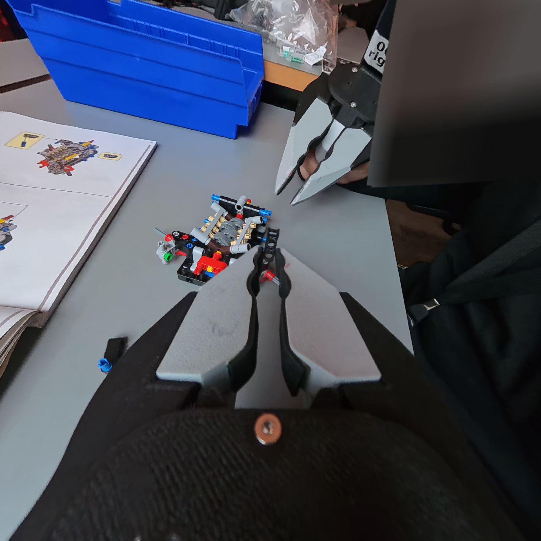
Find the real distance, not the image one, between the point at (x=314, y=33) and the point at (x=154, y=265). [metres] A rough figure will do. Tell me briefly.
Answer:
A straight line from the point at (x=314, y=33) to the point at (x=154, y=265) would be 0.63m long.
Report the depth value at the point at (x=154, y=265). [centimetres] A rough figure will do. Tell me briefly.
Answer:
The depth of the point at (x=154, y=265) is 20cm.
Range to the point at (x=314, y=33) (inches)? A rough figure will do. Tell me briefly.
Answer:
From where the picture was taken, the point at (x=314, y=33) is about 20in away.
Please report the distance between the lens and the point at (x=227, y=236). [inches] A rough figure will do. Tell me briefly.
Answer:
The z-distance from the camera to the point at (x=227, y=236) is 8in.
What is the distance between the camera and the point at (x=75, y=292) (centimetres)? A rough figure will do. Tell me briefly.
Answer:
From the viewpoint of this photo, the point at (x=75, y=292) is 17cm away.
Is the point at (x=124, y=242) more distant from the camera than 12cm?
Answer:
Yes
